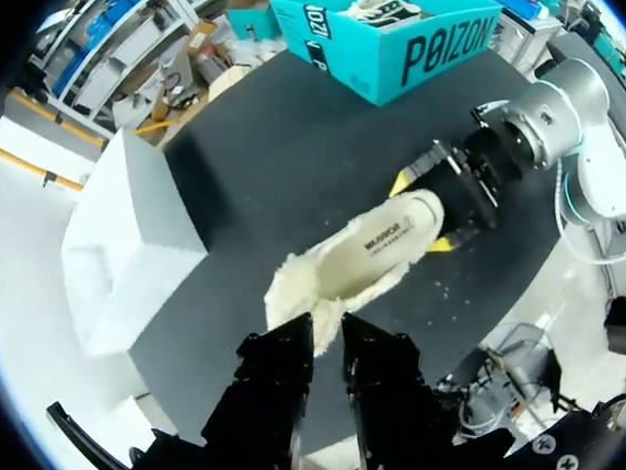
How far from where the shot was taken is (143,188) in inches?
11.29

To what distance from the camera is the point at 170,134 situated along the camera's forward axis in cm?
144.7

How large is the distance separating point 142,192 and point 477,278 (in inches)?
20.15

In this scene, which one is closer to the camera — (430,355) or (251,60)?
(430,355)

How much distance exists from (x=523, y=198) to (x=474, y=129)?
0.478 feet

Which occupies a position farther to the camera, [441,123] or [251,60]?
[251,60]

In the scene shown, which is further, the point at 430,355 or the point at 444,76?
the point at 444,76

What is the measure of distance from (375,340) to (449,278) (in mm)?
251

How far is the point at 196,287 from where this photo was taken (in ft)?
1.170

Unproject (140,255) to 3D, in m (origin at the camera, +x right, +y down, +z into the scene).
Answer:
(-0.219, 0.027, 0.233)

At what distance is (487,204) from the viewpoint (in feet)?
0.688

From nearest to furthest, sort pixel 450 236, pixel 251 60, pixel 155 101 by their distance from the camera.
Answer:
pixel 450 236 < pixel 251 60 < pixel 155 101

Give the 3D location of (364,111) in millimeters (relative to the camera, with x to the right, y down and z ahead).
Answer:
(85, -207, 341)

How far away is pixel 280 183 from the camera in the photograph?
13.84 inches

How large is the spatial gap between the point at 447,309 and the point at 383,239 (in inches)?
5.43

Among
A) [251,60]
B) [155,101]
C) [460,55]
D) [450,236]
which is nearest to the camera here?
[450,236]

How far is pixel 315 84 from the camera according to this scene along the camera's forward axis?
370mm

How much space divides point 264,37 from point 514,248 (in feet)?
5.775

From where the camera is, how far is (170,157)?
425 millimetres

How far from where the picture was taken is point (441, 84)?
1.043 ft

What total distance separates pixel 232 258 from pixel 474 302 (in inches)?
14.64

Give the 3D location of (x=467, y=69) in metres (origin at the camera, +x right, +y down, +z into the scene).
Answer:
(0.321, -0.351, 0.310)

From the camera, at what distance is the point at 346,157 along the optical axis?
1.100ft
